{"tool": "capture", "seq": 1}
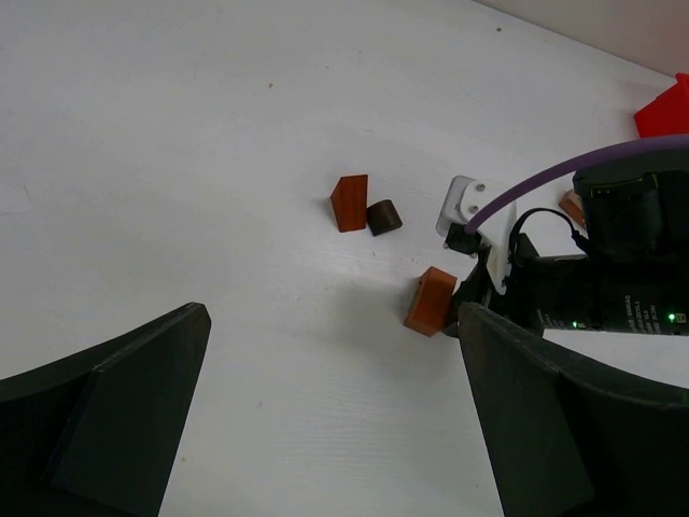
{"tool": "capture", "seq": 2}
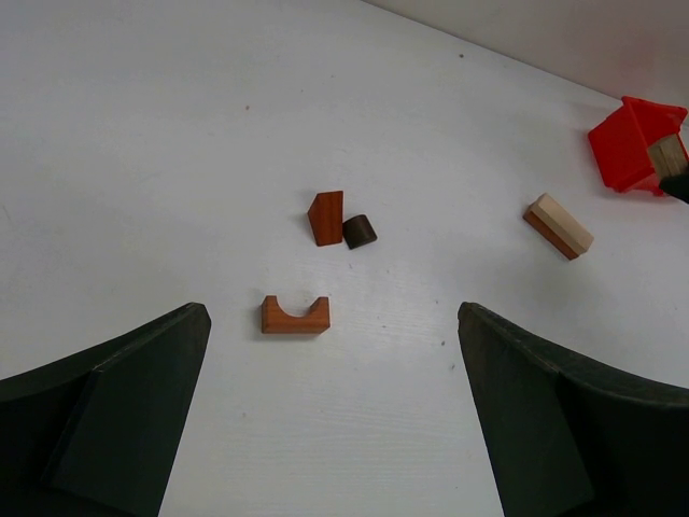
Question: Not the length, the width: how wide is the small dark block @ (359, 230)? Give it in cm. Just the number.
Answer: 3.1

